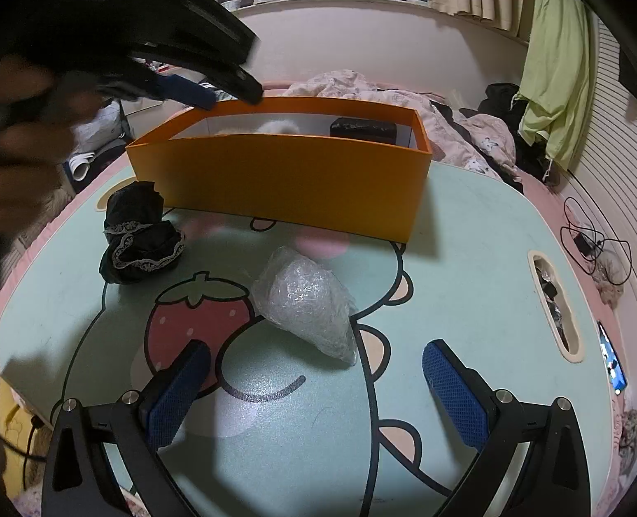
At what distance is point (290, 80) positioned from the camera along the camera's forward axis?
1.13 meters

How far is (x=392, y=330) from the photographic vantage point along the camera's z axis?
0.12 metres

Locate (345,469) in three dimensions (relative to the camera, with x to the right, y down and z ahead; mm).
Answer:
(11, 84, 75)

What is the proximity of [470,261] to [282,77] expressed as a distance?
141.7cm

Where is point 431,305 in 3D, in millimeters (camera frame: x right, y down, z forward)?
(62, 25, 129)

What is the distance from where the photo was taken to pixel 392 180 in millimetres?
130

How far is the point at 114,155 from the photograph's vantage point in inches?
42.56

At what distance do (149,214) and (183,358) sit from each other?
0.11 m

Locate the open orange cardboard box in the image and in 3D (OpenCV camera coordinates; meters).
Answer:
(283, 179), at (-0.021, -0.048, 0.148)

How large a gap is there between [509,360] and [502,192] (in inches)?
7.81

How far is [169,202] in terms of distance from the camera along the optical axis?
0.19 metres

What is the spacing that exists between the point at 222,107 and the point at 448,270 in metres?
0.27

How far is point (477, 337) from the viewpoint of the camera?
11.4 cm

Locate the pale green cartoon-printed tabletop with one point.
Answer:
(481, 249)

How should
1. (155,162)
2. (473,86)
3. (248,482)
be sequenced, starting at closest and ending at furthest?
1. (248,482)
2. (155,162)
3. (473,86)

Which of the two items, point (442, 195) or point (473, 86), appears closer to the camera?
point (442, 195)

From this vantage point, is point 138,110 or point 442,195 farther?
point 138,110

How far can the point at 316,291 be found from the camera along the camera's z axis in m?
0.09

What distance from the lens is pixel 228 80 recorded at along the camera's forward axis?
10.6cm
